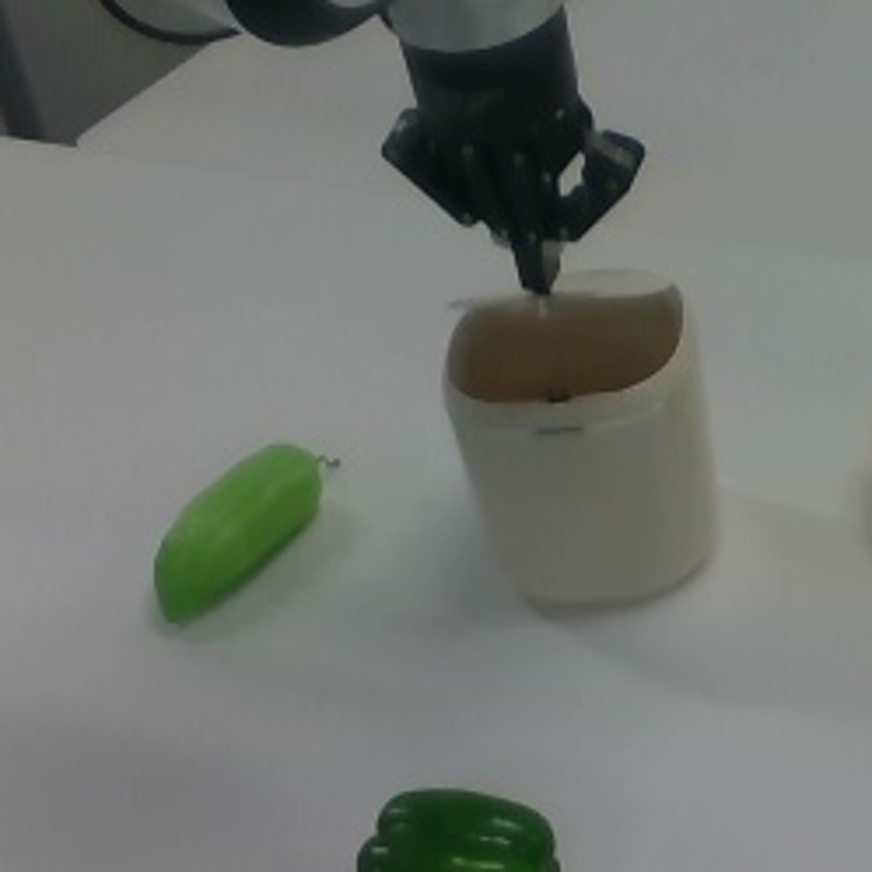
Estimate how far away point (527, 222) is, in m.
1.02
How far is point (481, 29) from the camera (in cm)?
89.3
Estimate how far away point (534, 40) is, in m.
0.92
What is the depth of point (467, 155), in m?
0.98
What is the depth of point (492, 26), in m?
0.89
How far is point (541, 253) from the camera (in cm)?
104.0
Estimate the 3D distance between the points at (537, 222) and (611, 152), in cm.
6.0
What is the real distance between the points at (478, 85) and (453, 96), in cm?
1.4
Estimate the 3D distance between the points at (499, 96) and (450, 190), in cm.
10.2
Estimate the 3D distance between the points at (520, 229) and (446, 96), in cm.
11.5
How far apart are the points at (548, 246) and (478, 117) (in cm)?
11.4
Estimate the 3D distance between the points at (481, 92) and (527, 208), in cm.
9.0
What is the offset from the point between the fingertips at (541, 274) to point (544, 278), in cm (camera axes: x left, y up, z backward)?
-0.3, -0.2, 1.5
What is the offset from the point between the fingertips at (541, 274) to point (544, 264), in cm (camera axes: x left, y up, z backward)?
-0.3, 0.5, 1.8
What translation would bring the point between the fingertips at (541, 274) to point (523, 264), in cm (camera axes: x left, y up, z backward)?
0.7, 0.4, 2.0
